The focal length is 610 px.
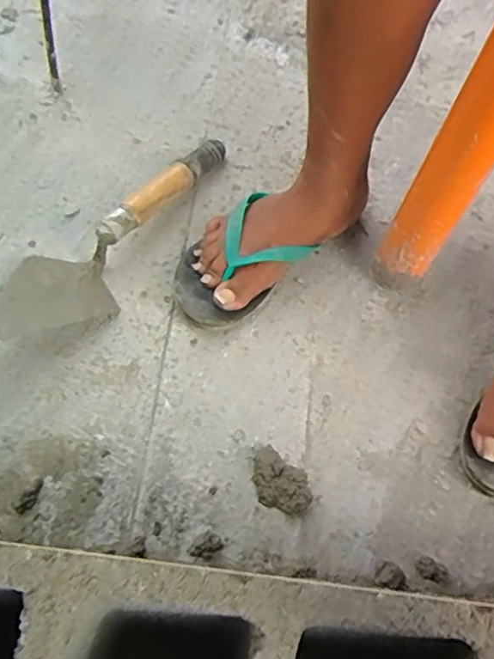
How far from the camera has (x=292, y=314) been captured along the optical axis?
664 millimetres

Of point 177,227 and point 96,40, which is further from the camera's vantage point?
point 96,40

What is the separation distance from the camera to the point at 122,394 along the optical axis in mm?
603

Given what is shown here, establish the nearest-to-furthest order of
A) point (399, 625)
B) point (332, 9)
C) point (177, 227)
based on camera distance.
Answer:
point (399, 625)
point (332, 9)
point (177, 227)

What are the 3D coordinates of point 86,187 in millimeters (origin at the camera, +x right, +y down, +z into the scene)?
(-193, -170, 747)

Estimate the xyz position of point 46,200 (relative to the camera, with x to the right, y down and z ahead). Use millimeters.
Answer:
(-237, -152, 737)

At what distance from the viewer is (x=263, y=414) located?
602 mm

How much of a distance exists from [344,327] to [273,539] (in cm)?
23.9

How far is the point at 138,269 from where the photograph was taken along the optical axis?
2.230 feet

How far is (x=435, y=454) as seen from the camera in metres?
0.59

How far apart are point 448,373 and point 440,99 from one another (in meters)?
0.45

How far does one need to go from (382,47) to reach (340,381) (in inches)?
12.10

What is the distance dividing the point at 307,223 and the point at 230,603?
1.396 ft

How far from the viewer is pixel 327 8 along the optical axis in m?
0.50

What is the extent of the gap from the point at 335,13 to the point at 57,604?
46.3 cm

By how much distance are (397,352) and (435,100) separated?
429mm

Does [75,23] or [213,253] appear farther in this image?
[75,23]

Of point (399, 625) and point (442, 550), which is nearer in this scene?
point (399, 625)

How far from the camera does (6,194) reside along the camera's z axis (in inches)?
29.27

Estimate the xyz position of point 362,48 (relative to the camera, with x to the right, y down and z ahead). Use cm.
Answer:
(9.5, -23.1, 51.2)

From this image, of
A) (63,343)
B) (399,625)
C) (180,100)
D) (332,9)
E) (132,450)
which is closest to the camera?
(399,625)

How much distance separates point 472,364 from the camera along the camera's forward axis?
0.65 metres

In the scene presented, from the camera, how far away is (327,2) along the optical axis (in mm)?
496
